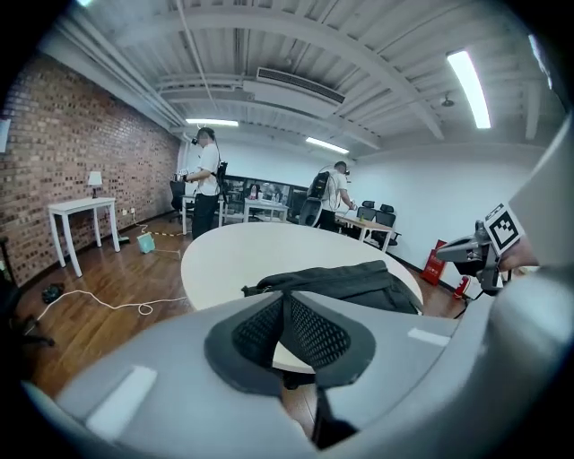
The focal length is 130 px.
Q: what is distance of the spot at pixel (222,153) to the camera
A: 3.74 m
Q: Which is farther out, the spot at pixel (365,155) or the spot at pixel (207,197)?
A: the spot at pixel (365,155)
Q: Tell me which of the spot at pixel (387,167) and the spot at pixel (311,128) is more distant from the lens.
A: the spot at pixel (311,128)
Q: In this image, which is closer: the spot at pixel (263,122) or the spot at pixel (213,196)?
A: the spot at pixel (213,196)
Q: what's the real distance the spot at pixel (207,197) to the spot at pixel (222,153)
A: 3.30 m
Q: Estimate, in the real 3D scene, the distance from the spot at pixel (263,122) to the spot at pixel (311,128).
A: 1.41 m
